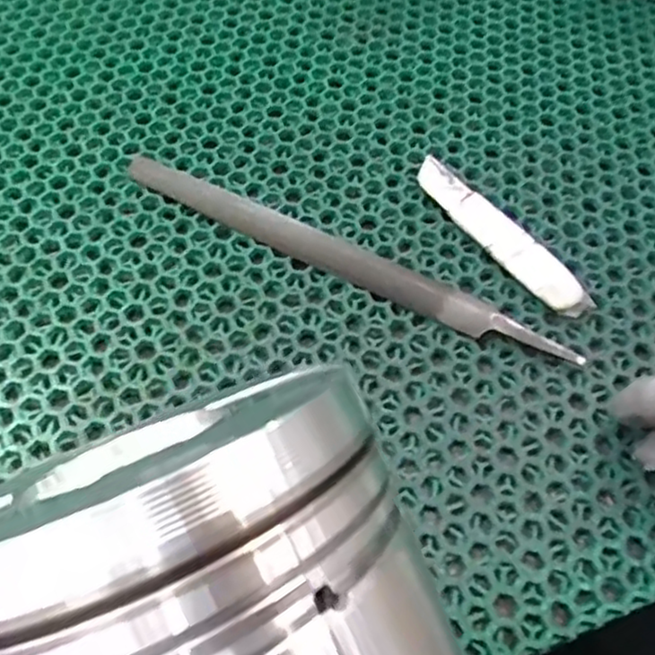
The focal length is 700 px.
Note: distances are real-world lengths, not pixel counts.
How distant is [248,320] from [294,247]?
46 millimetres

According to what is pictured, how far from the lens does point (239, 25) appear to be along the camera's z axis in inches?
17.00

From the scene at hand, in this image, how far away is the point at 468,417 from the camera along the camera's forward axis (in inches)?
12.18

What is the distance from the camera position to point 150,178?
1.207ft

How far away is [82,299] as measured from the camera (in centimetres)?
33.1

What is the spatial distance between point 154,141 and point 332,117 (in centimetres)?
10.0

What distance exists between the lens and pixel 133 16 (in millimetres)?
434

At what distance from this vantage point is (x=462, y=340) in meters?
0.33

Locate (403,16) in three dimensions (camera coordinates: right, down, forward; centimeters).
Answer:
(4.8, -19.5, 43.9)

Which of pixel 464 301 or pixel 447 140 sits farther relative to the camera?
pixel 447 140

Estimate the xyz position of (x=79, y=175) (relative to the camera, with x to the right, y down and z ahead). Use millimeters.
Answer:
(-131, -81, 370)

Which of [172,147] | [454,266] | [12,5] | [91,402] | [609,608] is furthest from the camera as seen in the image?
[12,5]

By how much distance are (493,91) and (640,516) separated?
0.25 m

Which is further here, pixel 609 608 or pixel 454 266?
pixel 454 266

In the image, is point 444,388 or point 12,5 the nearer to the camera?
point 444,388

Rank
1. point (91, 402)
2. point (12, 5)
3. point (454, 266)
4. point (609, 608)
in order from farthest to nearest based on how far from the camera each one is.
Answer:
point (12, 5)
point (454, 266)
point (91, 402)
point (609, 608)

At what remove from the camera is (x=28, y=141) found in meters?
0.38

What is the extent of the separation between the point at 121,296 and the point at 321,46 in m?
0.20

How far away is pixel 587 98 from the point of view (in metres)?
0.41

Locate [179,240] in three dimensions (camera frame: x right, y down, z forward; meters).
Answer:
(-0.074, -0.044, 0.352)

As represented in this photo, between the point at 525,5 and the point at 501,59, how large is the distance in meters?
0.06

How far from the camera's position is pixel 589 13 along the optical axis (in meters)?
0.44

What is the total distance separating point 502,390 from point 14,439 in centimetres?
21.4
